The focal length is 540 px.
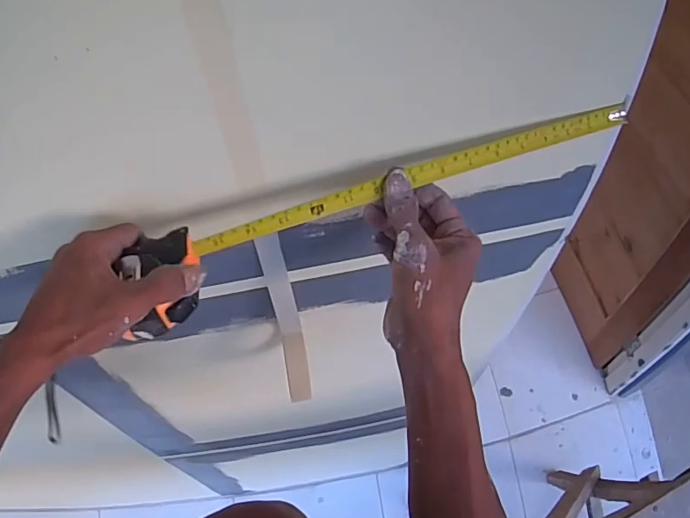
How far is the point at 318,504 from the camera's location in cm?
164.1

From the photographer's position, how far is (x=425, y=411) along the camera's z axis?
38.0 cm

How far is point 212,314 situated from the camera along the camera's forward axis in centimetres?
56.7

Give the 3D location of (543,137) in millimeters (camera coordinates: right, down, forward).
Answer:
(172, -98, 425)

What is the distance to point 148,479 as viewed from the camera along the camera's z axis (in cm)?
170.2

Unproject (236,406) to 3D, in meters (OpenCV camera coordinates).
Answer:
(-0.186, 0.262, 0.918)

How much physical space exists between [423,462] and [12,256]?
384 mm

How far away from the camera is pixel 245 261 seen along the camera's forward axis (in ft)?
1.611

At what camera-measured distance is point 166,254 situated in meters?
0.356

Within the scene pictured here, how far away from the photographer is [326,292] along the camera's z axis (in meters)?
0.574

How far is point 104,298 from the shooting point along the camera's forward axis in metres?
0.308

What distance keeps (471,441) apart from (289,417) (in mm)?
709

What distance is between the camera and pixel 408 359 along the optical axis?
386 mm

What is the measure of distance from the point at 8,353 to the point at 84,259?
81 mm

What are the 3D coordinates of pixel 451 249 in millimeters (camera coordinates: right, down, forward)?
(80, -7, 396)
